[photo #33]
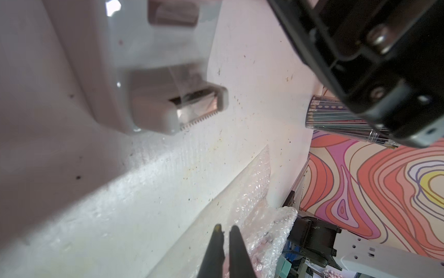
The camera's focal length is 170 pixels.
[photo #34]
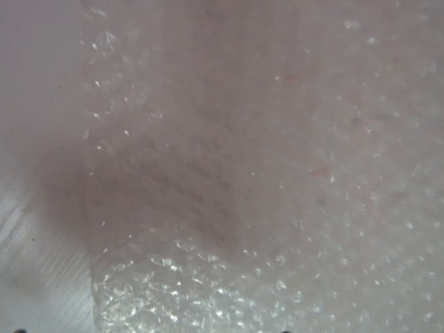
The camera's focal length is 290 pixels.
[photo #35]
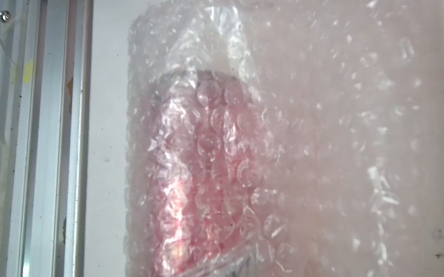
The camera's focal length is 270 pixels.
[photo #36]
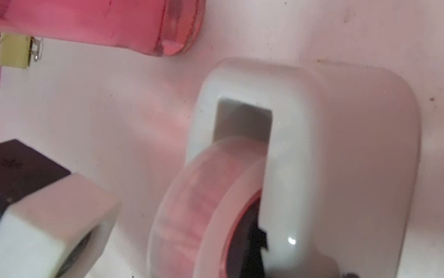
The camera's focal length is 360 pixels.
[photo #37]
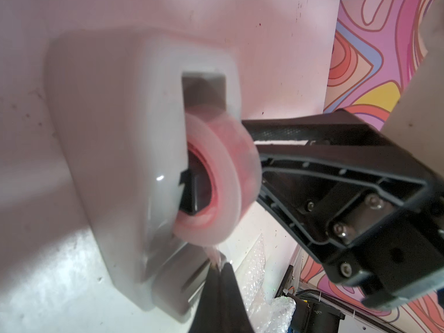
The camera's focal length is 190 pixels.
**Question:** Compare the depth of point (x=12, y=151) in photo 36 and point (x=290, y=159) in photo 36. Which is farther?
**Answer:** point (x=12, y=151) in photo 36

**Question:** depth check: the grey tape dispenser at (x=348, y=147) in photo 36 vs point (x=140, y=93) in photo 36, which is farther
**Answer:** point (x=140, y=93) in photo 36

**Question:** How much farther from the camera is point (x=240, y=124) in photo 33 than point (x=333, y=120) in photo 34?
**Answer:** 5.4 centimetres

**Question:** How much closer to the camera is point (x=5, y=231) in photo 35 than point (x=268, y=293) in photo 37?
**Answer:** 21.2 centimetres

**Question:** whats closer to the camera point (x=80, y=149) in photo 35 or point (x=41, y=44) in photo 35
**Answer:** point (x=80, y=149) in photo 35

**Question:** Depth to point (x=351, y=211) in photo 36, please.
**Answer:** approx. 9.7 centimetres

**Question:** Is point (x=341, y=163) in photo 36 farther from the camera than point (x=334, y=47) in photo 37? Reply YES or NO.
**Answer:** NO

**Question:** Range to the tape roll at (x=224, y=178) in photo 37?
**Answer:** approx. 6.4 centimetres

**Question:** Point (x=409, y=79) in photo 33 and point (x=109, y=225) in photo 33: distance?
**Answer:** approx. 15.4 centimetres

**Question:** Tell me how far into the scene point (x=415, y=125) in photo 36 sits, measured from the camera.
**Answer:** approx. 10.6 centimetres

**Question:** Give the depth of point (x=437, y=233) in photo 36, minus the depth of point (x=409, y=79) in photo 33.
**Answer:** 4.1 centimetres

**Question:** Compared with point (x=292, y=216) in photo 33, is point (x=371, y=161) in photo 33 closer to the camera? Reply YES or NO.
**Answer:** NO

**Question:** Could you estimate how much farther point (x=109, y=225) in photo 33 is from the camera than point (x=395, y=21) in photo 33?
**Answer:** approx. 3.6 centimetres

